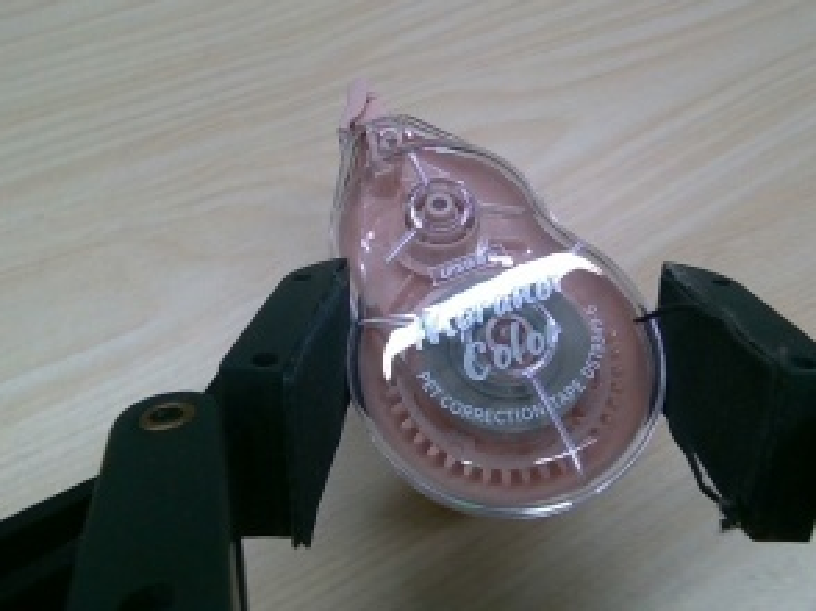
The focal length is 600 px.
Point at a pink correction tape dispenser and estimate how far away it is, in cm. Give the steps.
Pixel: (506, 362)
Endpoints: (362, 409), (548, 217)
Apparent span = sqrt((548 - 362)**2 + (409 - 217)**2) = 267 px
Actual span ~ 4.2 cm
Distance from the camera = focal length * actual span / apparent span = 600 * 4.2 / 267 = 9.4 cm
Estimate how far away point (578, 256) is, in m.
0.093
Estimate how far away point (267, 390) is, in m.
0.070
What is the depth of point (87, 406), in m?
0.134
